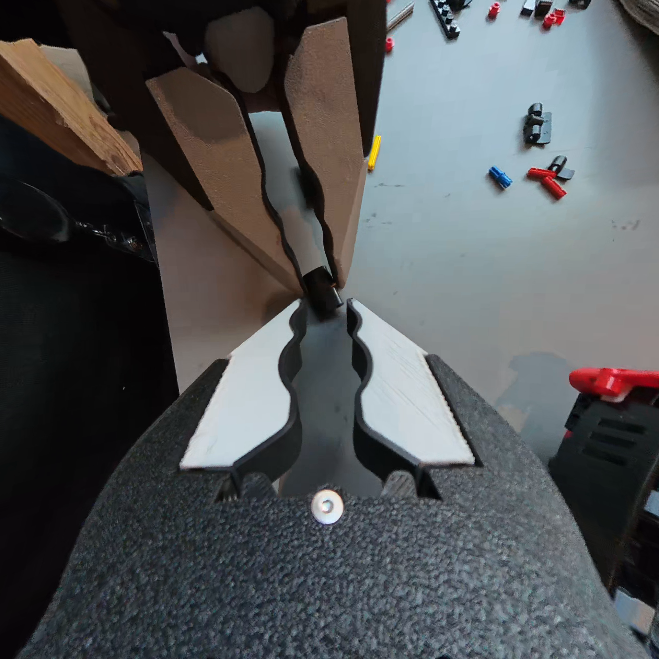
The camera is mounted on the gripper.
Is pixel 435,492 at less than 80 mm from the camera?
Yes.
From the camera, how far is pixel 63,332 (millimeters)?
127
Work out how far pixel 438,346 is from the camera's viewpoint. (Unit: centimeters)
15.4
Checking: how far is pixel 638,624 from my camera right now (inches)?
2.9
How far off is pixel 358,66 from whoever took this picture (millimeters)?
94
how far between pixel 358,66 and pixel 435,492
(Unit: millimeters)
130
